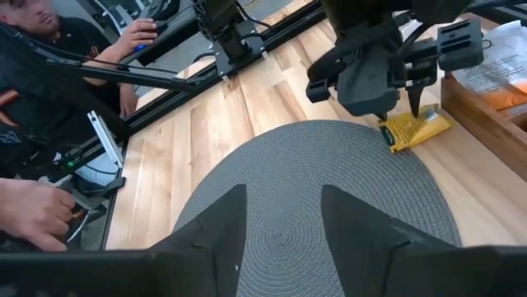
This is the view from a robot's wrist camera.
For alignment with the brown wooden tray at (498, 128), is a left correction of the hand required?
no
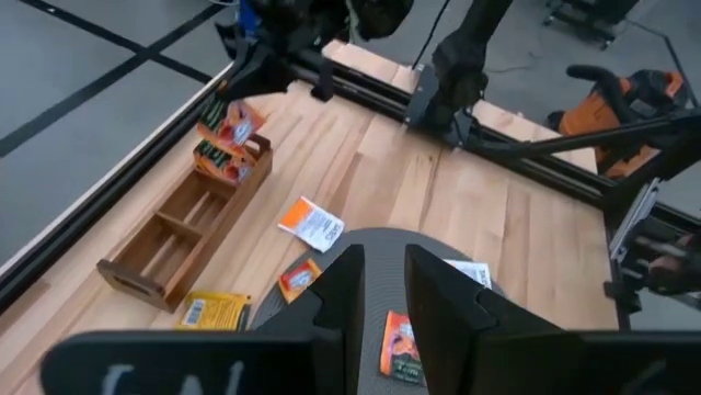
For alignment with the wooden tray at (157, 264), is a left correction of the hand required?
yes
